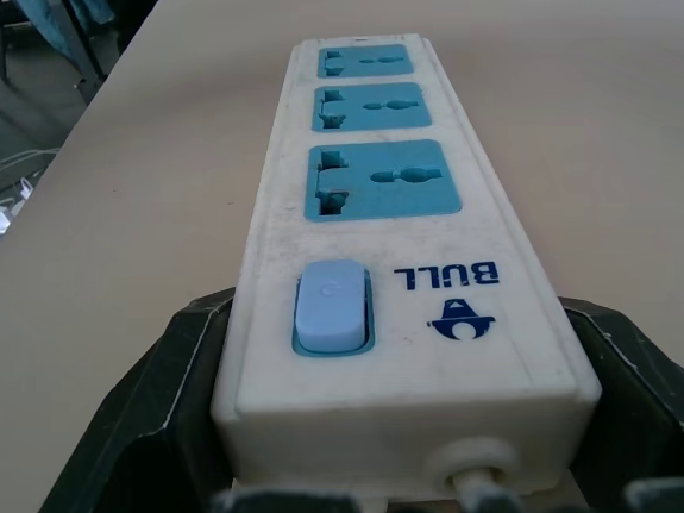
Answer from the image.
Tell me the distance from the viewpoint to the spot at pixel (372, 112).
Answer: Roughly 5.4 inches.
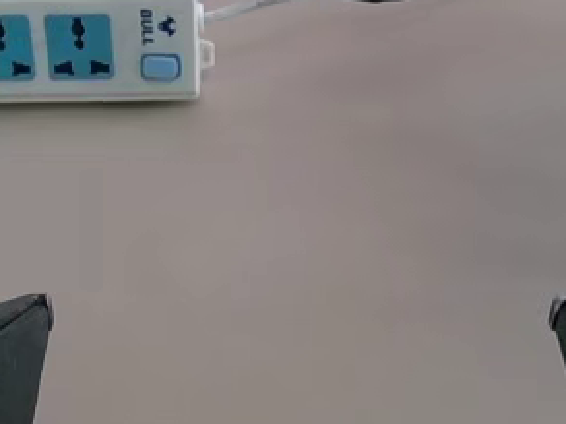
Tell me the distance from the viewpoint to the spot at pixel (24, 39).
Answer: Roughly 14.6 inches.
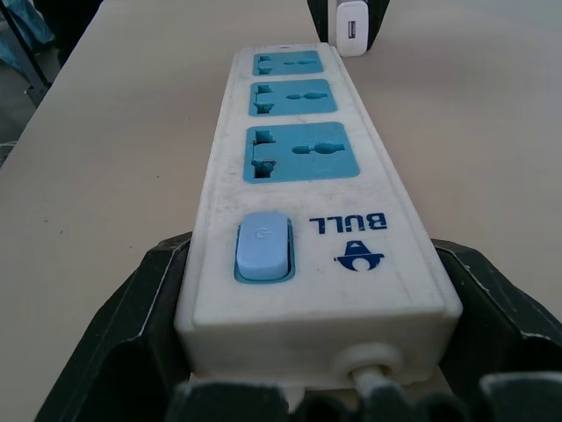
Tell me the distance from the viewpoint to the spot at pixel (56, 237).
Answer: Roughly 5.4 inches.
